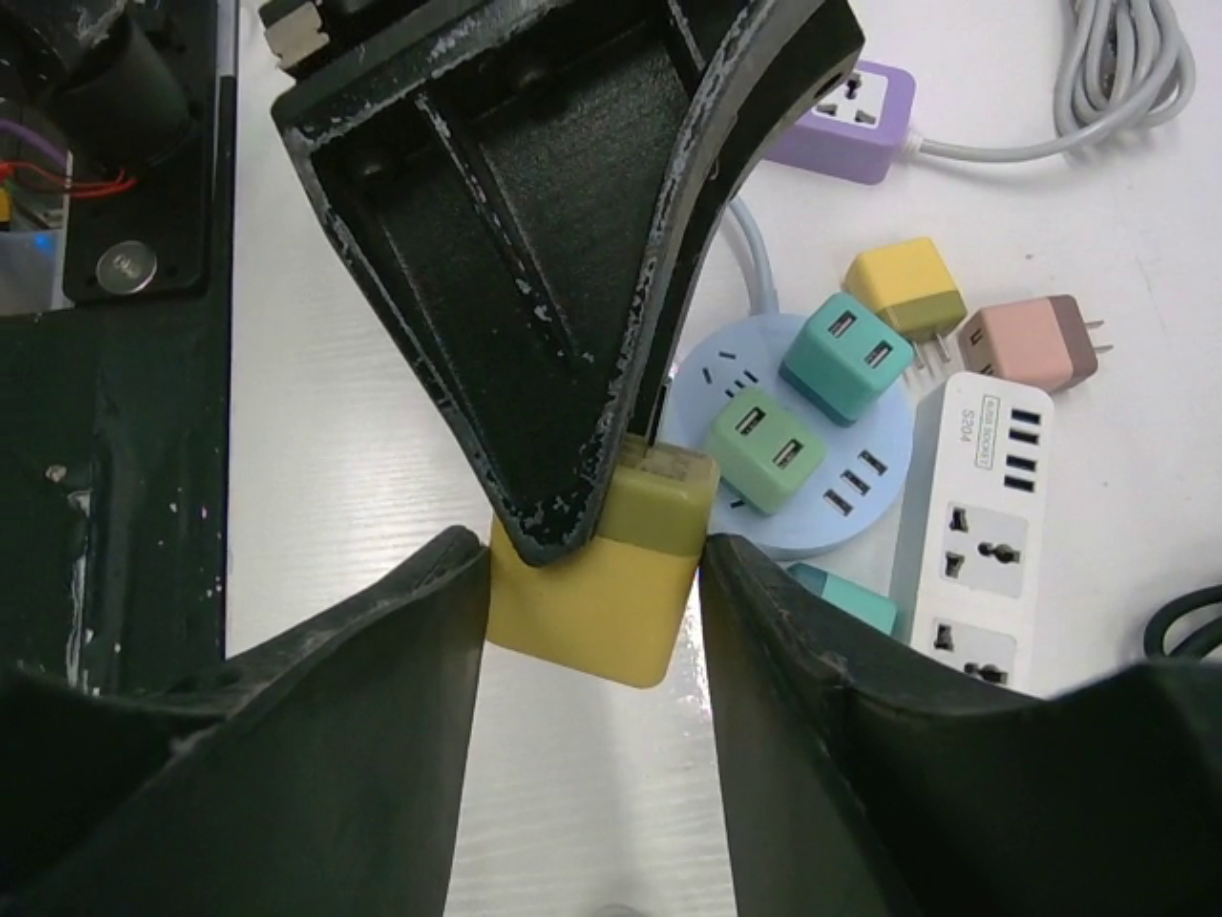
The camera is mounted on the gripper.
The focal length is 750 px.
Question: With 12 o'clock as straight ahead, which is closer to the direction of the pink charger located at <1033, 342> for a viewer in front of the camera looking back at it: 9 o'clock or 3 o'clock?
Answer: 9 o'clock

Question: Which side of the pink charger located at <1033, 342>, right or left as the camera sees it, would you poke so that it slides closer to the teal adapter located at <846, 354>?
Answer: right

